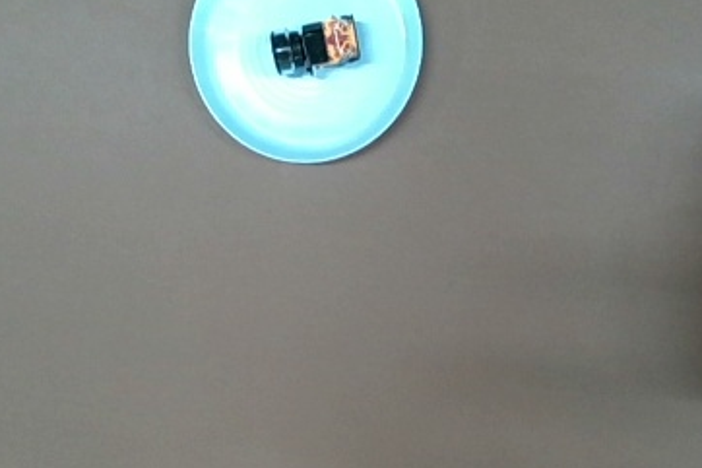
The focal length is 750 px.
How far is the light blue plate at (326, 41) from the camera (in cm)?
59.8
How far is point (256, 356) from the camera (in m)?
0.650
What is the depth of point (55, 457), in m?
0.675
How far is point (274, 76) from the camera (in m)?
0.608
